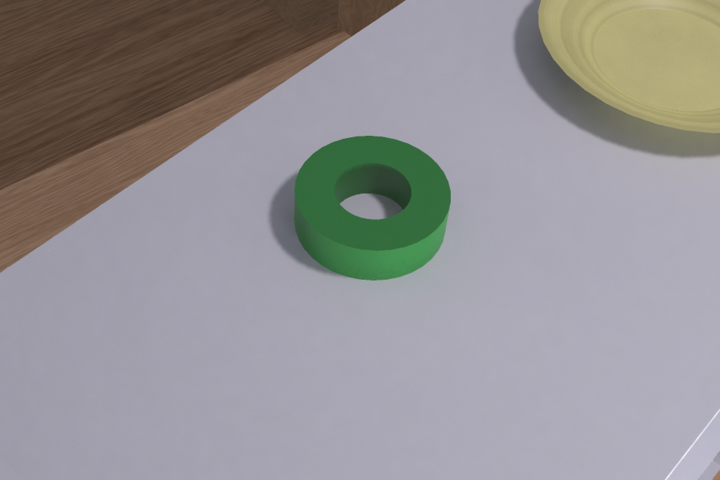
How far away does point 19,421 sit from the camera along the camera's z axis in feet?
1.24

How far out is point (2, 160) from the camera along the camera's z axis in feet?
7.43

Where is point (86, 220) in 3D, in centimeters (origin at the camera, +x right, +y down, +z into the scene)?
(-11.5, -0.8, 44.2)

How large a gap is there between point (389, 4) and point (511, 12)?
0.59m

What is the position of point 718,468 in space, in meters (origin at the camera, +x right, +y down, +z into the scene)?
(0.295, 0.188, 0.868)

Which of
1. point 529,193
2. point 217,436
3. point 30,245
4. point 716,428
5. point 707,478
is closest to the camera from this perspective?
point 217,436

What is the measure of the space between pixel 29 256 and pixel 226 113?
2.317 feet

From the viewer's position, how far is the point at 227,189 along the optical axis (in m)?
0.46

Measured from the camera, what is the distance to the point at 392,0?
1.12m

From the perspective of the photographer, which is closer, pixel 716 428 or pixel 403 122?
pixel 403 122

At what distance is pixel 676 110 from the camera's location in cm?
50.1

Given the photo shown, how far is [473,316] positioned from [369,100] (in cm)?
13.1

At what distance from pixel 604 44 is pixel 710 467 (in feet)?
1.55

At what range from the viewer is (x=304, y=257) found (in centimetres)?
43.6

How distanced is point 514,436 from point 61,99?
2175mm

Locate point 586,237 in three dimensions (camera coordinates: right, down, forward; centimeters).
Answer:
(9.7, -0.1, 45.2)

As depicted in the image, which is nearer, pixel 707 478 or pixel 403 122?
pixel 403 122

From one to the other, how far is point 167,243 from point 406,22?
7.29 inches

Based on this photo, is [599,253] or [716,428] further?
[716,428]

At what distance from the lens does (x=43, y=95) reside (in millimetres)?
2401

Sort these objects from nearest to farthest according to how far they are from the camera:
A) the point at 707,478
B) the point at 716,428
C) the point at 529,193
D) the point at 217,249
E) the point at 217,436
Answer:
the point at 217,436 < the point at 217,249 < the point at 529,193 < the point at 716,428 < the point at 707,478

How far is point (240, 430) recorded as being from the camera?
0.38m

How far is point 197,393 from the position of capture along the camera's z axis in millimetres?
391
